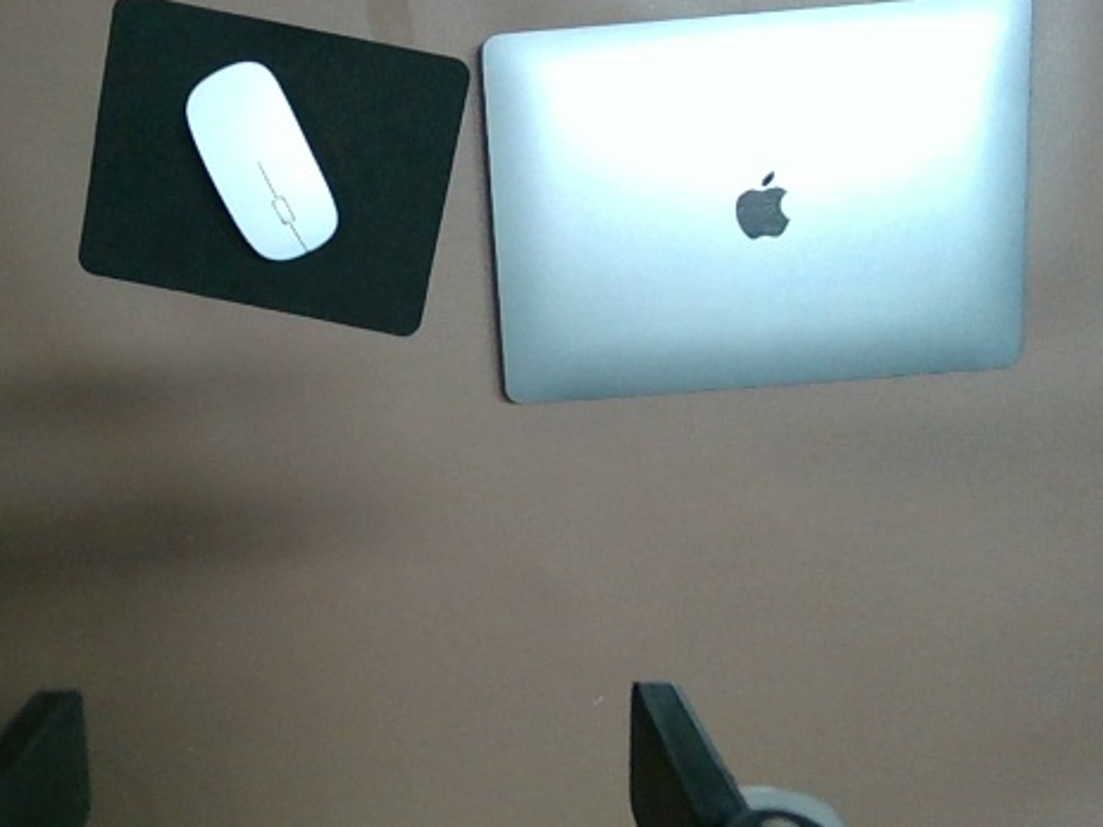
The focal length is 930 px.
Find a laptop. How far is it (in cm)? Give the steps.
Position in the image: (744, 199)
Edges: (494, 219), (1026, 178)
Size in pixels = sqrt((1026 - 494)^2 + (219 - 178)^2) = 534 px
Physical size ≈ 30.1 cm
Depth = focal length * physical size / size in pixels = 930 * 30.1 / 534 = 52.4 cm
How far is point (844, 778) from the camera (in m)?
0.59
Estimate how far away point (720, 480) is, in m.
0.56
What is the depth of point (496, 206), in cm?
52.7
